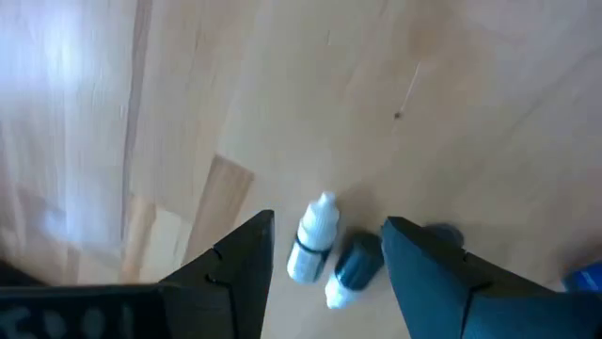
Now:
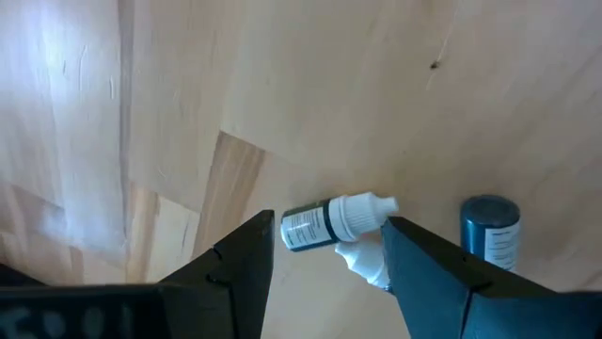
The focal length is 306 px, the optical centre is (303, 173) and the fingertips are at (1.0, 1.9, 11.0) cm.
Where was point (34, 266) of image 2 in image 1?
[31, 265]
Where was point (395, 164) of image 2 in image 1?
[360, 191]
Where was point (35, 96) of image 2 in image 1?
[48, 101]
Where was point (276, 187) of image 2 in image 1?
[260, 203]
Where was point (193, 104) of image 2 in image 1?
[193, 128]
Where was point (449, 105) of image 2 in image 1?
[408, 148]
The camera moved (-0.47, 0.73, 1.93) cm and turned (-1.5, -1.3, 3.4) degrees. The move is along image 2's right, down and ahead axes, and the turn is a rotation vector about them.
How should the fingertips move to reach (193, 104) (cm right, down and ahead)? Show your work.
In image 1: (193, 128)
Lens distortion: small
Corrected for the turn = (193, 128) rotated by (1.5, 1.3, -3.4) degrees = (198, 127)
Shift in y = 127 − 104 = 23 px
Pixels from centre = 127 − 173 = -46 px
Depth = (focal length × move down − pixels from centre × move ahead) ÷ shift = (306 × 0.73 − (-46) × 1.93) ÷ 23 = (223.38 − (-88.78)) ÷ 23 = 312.16 ÷ 23 = 13.6 cm
Right of the camera = (x − centre x) × depth ÷ focal length = (193 − 303) × 13.6 ÷ 306 = -4.9 cm
Down from the camera = (y − centre y) × depth ÷ focal length = (104 − 173) × 13.6 ÷ 306 = -3.1 cm
From the fingertips = (right, down, depth) − fingertips = (-4.9, -3.1, 13.6) − (1.0, 1.9, 11.0) = (-5.9, -5.0, 2.6) cm
Between the fingers? no
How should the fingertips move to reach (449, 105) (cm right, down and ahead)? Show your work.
In image 1: (408, 148)
Lens distortion: small
Corrected for the turn = (408, 148) rotated by (1.5, 1.3, -3.4) degrees = (414, 133)
Shift in x = 414 − 449 = -35 px
Pixels from centre = 414 − 303 = 111 px
Depth = (focal length × move right − pixels from centre × move ahead) ÷ shift = (306 × (-0.47) − 111 × 1.93) ÷ (-35) = (-143.82 − 214.23) ÷ (-35) = -358.05 ÷ (-35) = 10.2 cm
Right of the camera = (x − centre x) × depth ÷ focal length = (449 − 303) × 10.2 ÷ 306 = 4.9 cm
Down from the camera = (y − centre y) × depth ÷ focal length = (105 − 173) × 10.2 ÷ 306 = -2.3 cm
From the fingertips = (right, down, depth) − fingertips = (4.9, -2.3, 10.2) − (1.0, 1.9, 11.0) = (3.9, -4.2, -0.8) cm
Between the fingers? no
